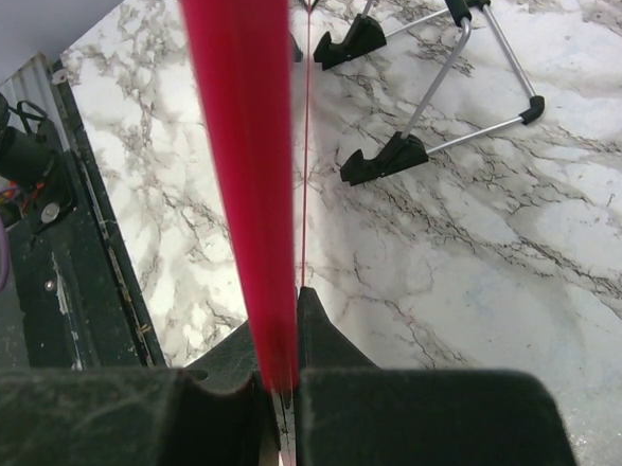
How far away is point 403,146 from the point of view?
0.349 m

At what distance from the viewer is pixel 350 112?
1.339 ft

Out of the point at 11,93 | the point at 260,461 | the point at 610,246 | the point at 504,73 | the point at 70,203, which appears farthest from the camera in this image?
the point at 11,93

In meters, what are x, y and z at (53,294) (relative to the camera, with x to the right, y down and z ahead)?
(-0.291, 0.070, 0.465)

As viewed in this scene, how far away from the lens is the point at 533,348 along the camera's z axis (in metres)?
0.270

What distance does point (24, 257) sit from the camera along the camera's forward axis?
511mm

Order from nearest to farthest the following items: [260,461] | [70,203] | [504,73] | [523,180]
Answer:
[260,461] → [523,180] → [504,73] → [70,203]

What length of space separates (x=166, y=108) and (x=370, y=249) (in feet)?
1.110

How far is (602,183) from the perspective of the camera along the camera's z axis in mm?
294

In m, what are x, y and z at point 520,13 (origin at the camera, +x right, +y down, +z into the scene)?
(0.190, -0.199, 0.377)

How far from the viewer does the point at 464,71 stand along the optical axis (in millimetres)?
375

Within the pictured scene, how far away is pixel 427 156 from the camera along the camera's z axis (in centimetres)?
35.0

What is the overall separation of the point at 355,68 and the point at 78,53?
0.503m

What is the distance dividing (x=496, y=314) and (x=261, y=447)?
263 millimetres

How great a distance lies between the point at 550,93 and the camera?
335 millimetres

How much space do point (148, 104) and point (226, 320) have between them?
0.329 meters

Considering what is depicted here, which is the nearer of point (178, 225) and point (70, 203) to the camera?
point (178, 225)

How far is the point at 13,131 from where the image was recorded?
0.505m

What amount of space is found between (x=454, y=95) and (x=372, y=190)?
11.2cm

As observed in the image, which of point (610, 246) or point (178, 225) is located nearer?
point (610, 246)

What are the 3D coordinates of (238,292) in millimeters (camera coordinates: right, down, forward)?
(-65, 54, 377)

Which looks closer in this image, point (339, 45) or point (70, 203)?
point (339, 45)

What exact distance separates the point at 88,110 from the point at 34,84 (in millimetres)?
179
